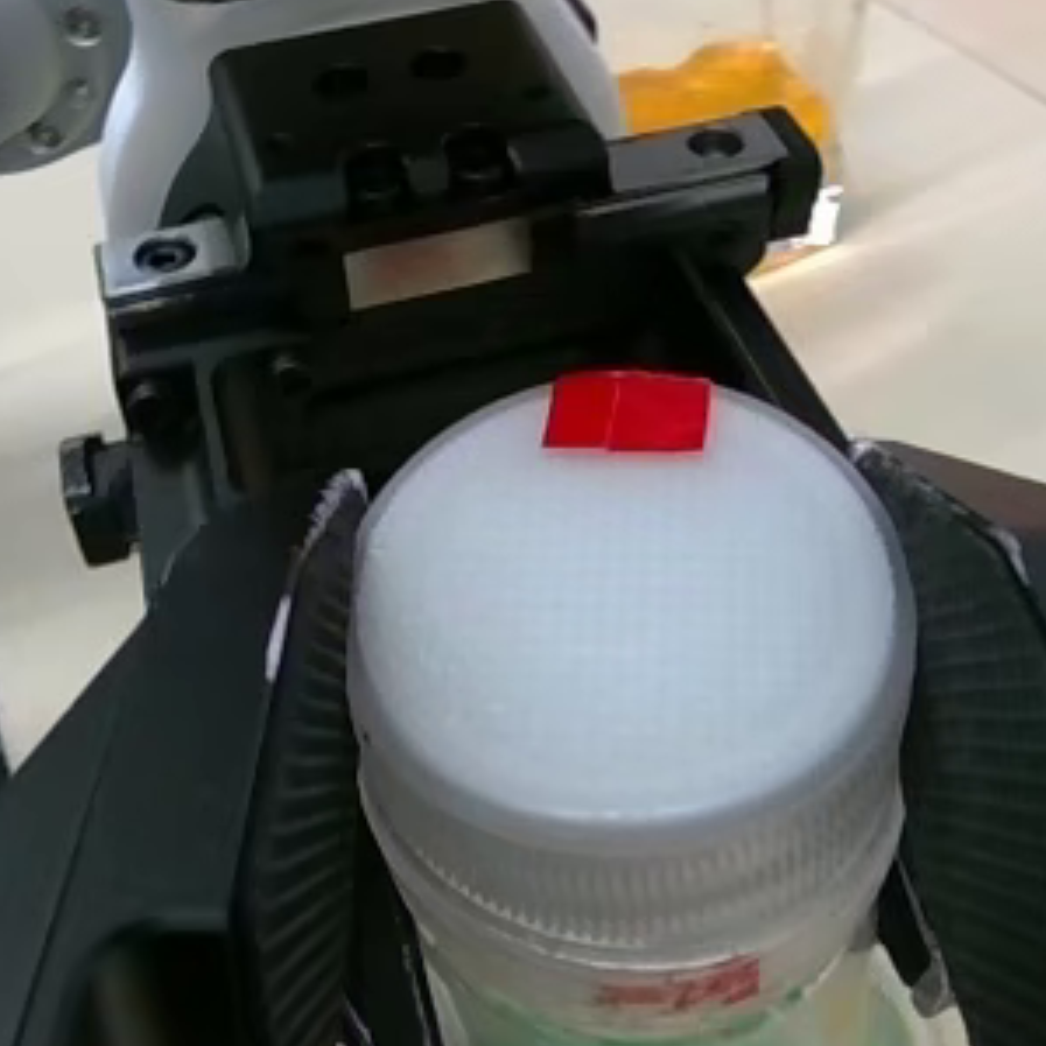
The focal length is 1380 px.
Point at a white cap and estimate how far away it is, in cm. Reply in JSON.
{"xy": [631, 673], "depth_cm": 8.1}
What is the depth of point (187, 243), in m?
0.134
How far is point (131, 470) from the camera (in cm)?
14.1
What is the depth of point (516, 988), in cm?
8.7
